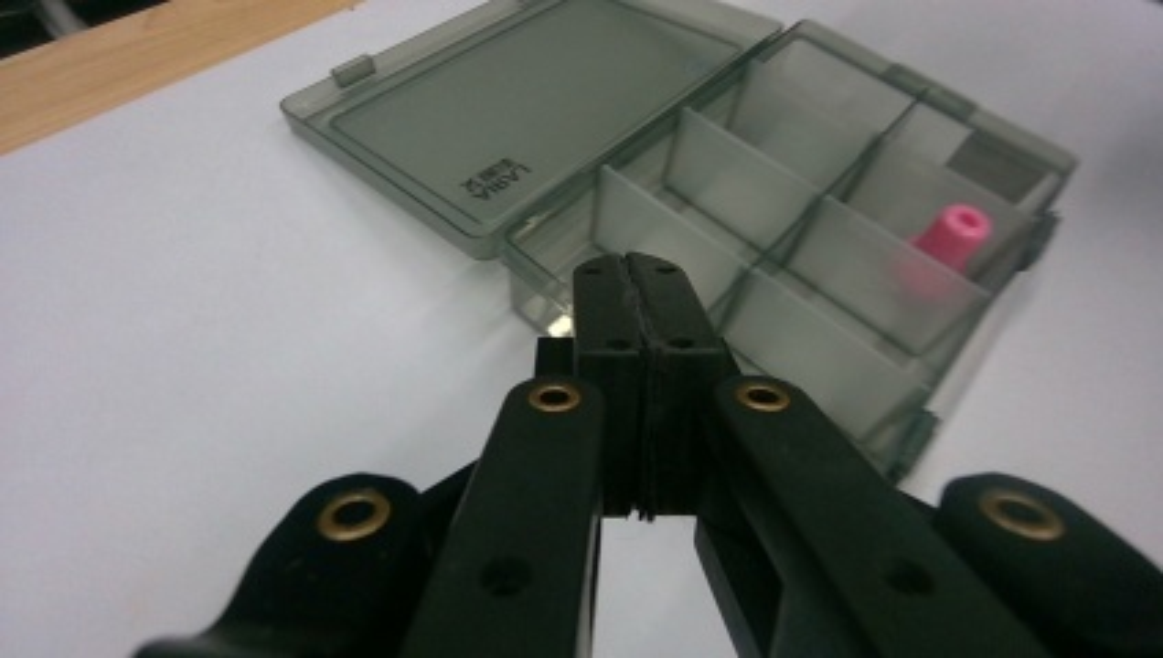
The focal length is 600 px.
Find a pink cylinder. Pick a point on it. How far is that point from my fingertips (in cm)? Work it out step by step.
Where the fingertips would meet: at (634, 339), depth: about 11.2 cm
Pink cylinder: at (950, 231), depth: about 21.7 cm
Ahead = object depth - fingertip depth = 21.7 - 11.2 = 10.5 cm
Right of the fingertips: about 12.5 cm
Down from the fingertips: about -3.8 cm
Distance = sqrt(ahead^2 + right^2 + down^2) = sqrt(10.5^2 + 12.5^2 + (-3.8)^2) = 16.8 cm
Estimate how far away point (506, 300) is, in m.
0.228
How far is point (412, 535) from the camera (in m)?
0.060
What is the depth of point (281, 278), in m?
0.224
